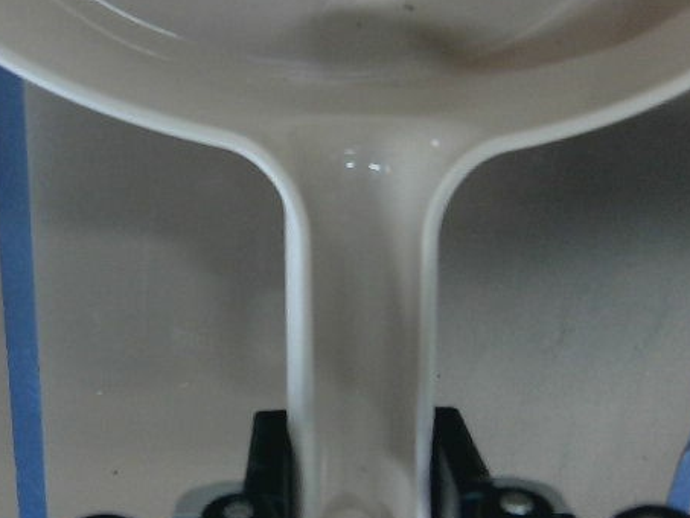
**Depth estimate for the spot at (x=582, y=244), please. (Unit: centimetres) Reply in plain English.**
The camera is separated from the spot at (x=582, y=244) by 23.0cm.

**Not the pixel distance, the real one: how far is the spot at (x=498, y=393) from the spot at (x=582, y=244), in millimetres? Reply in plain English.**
Going straight from the spot at (x=498, y=393) to the spot at (x=582, y=244) covers 58mm.

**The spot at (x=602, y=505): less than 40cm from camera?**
yes

